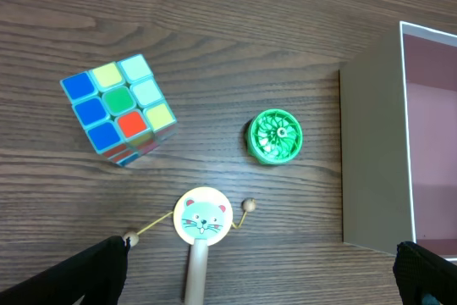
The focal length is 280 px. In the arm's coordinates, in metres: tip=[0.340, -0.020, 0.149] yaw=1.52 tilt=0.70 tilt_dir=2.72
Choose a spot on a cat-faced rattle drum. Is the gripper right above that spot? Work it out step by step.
Cat-faced rattle drum: pixel (203, 219)
Spot straight below the gripper: (210, 223)
Offset right in the image ≈ -0.006 m
Offset up in the image ≈ 0.003 m
Image right, in the arm's axes = (cos(yaw), sin(yaw)) = (cos(1.52), sin(1.52)) = (0.051, 0.999)
Image up, in the arm's axes = (-sin(yaw), cos(yaw)) = (-0.999, 0.051)
Move = offset right × image right + offset up × image up = -0.006 × (0.051, 0.999) + 0.003 × (-0.999, 0.051) = (-0.003, -0.006) m
Goal = tip + move = (0.340, -0.020) + (-0.003, -0.006) = (0.337, -0.026) m
Length of the move = √((-0.003)² + (-0.006)²) = 0.007 m
Lined up (within 0.02 m)? 0.007 < 0.02, so yes
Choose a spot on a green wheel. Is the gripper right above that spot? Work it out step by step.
Green wheel: pixel (276, 136)
Spot straight below the gripper: (210, 223)
Offset right in the image ≈ 0.054 m
Offset up in the image ≈ 0.078 m
Image right, in the arm's axes = (cos(yaw), sin(yaw)) = (cos(1.52), sin(1.52)) = (0.051, 0.999)
Image up, in the arm's axes = (-sin(yaw), cos(yaw)) = (-0.999, 0.051)
Move = offset right × image right + offset up × image up = 0.054 × (0.051, 0.999) + 0.078 × (-0.999, 0.051) = (-0.075, 0.058) m
Goal = tip + move = (0.340, -0.020) + (-0.075, 0.058) = (0.265, 0.038) m
Length of the move = √((-0.075)² + 0.058²) = 0.095 m
Lined up (within 0.02 m)? 0.095 ≥ 0.02, so no
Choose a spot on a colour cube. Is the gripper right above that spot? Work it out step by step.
Colour cube: pixel (120, 108)
Spot straight below the gripper: (210, 223)
Offset right in the image ≈ -0.070 m
Offset up in the image ≈ 0.080 m
Image right, in the arm's axes = (cos(yaw), sin(yaw)) = (cos(1.52), sin(1.52)) = (0.051, 0.999)
Image up, in the arm's axes = (-sin(yaw), cos(yaw)) = (-0.999, 0.051)
Move = offset right × image right + offset up × image up = -0.070 × (0.051, 0.999) + 0.080 × (-0.999, 0.051) = (-0.083, -0.066) m
Goal = tip + move = (0.340, -0.020) + (-0.083, -0.066) = (0.257, -0.086) m
Length of the move = √((-0.083)² + (-0.066)²) = 0.106 m
Lined up (within 0.02 m)? 0.106 ≥ 0.02, so no
